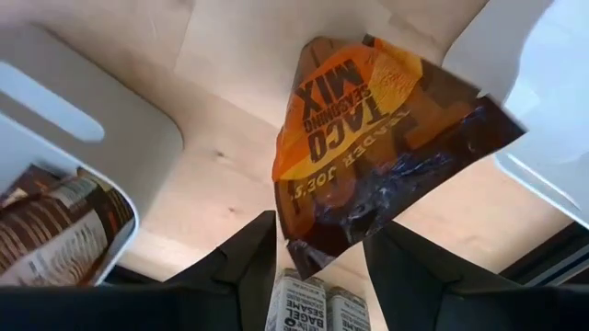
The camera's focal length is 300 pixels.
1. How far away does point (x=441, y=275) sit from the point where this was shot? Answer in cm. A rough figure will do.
6 cm
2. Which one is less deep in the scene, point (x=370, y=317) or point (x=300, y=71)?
point (x=300, y=71)
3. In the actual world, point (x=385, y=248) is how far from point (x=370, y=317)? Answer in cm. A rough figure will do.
25 cm
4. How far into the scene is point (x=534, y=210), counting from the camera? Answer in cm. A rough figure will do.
22 cm
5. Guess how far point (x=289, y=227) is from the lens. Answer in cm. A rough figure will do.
10 cm
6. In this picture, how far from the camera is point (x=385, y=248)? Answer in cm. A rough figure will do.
9 cm
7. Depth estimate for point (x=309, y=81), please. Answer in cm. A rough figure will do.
14 cm
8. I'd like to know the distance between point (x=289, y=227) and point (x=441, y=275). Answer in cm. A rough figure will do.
5 cm
